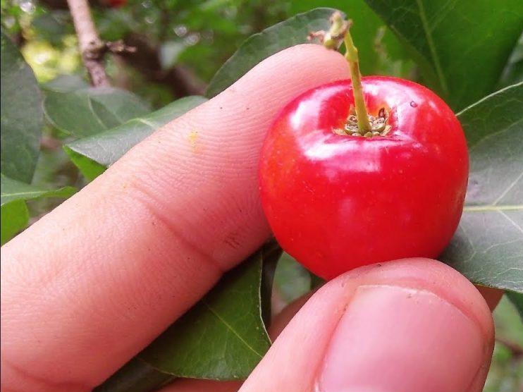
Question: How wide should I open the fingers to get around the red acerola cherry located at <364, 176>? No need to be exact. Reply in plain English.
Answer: Side to side, the width of the red acerola cherry located at <364, 176> is about 22mm.

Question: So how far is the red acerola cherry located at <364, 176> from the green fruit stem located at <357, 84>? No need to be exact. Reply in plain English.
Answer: A straight line from the red acerola cherry located at <364, 176> to the green fruit stem located at <357, 84> would be 10mm long.

